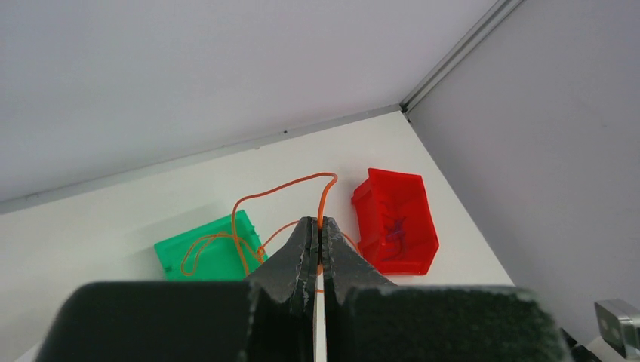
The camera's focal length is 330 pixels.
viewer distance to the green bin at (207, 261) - 0.482 metres
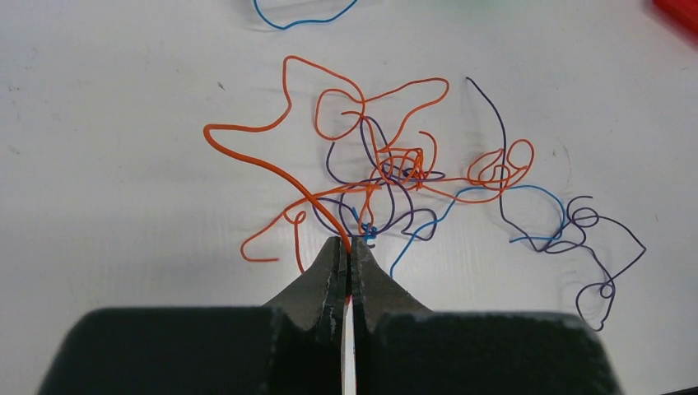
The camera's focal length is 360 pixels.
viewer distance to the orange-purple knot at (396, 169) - 0.290 metres
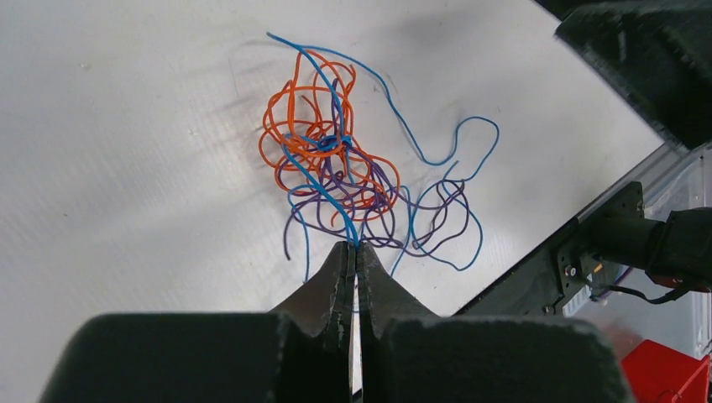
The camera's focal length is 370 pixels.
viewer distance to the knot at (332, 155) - 0.270 metres
